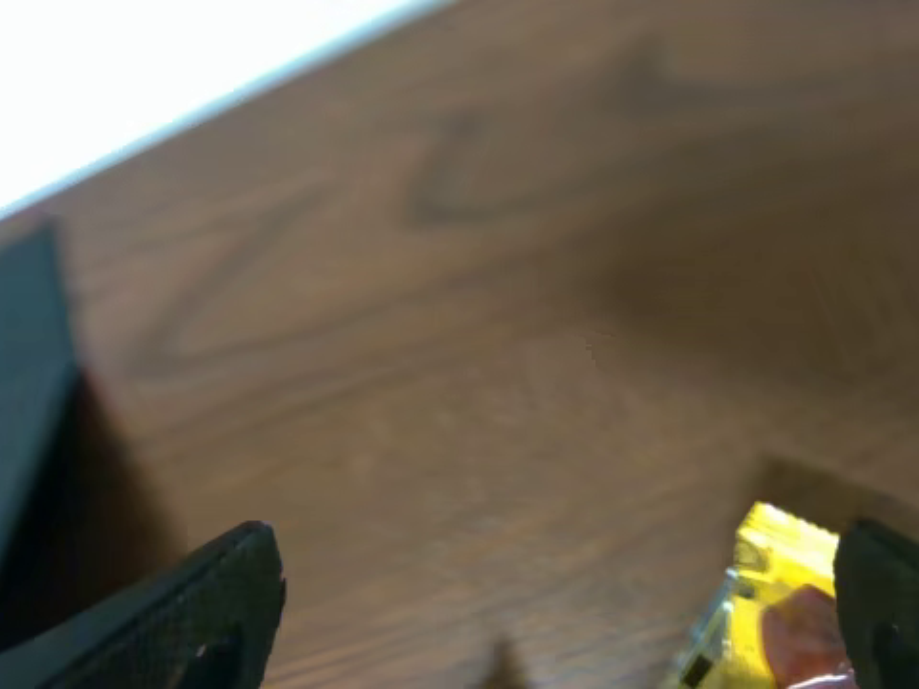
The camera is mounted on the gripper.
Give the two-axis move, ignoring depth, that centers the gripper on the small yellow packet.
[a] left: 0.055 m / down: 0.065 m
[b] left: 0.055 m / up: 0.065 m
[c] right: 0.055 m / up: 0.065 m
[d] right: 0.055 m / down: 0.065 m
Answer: d
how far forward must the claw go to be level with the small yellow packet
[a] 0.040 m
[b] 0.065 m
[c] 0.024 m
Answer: a
